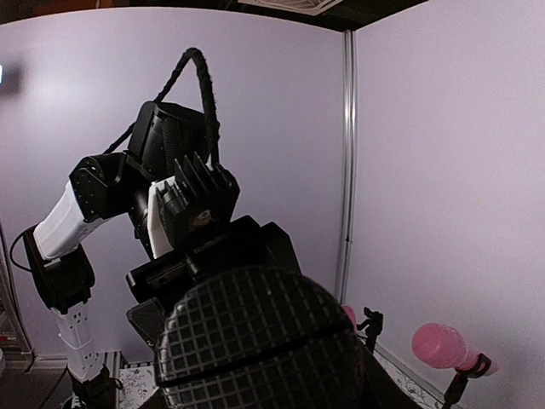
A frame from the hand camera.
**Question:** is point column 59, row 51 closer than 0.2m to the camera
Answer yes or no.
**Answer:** No

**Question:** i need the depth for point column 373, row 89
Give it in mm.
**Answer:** 733mm

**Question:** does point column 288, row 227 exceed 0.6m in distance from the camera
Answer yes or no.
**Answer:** Yes

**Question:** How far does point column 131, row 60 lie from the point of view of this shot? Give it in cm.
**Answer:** 58cm

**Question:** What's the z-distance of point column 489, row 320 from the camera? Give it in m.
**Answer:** 0.45m

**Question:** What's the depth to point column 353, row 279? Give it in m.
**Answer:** 0.89m

